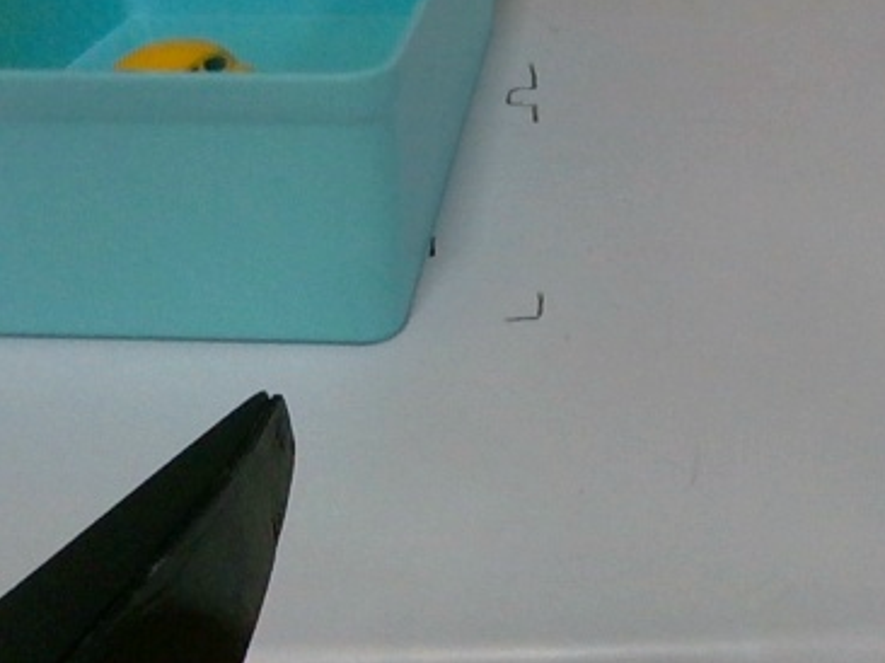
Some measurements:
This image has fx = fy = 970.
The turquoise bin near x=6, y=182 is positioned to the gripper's left.
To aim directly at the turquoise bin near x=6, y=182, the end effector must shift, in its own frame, down.
